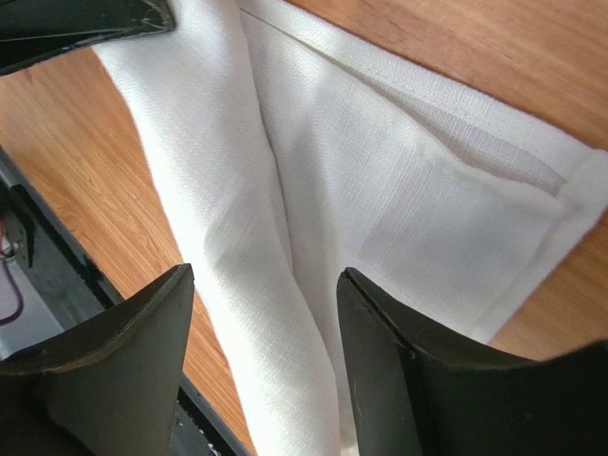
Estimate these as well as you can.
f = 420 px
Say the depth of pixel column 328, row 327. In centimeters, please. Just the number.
19.4
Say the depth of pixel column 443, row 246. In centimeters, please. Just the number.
14.6
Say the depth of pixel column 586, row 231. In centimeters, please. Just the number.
12.0
